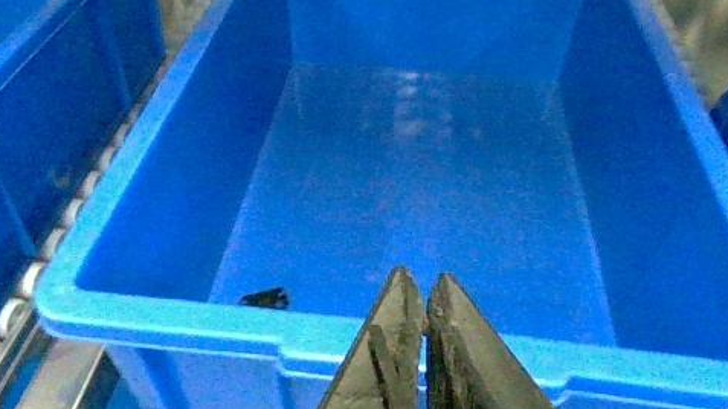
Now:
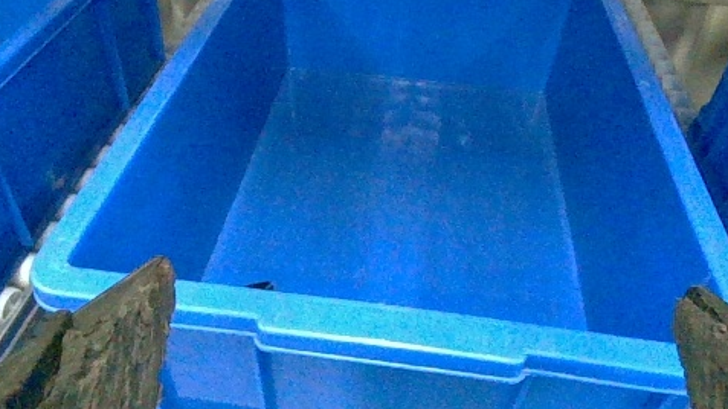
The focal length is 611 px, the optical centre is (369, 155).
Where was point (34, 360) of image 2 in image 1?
on the gripper
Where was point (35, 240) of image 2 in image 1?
[38, 248]
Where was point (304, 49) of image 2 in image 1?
[308, 42]
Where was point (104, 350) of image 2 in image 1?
on the gripper
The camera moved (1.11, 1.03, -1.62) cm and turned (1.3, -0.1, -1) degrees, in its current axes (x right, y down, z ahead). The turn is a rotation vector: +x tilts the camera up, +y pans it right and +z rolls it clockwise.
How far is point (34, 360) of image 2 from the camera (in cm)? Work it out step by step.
Same point in image 1: it moves with the camera, so can't triangulate
Depth by eye ≈ 7.6 cm
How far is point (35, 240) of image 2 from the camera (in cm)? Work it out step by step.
Same point in image 1: (38, 248)
Lens distortion: small
Corrected for the turn = (38, 248) rotated by (-1.3, 0.1, 1) degrees = (36, 256)
Parallax in y = 256 - 240 = 16 px
Pixels from centre = 256 - 155 = 101 px
Depth = (focal length * move down - pixels from centre * move ahead) / parallax = (611 * 1.03 - 101 * (-1.62)) / 16 = (629.33 - (-163.62)) / 16 = 792.95 / 16 = 49.6 cm
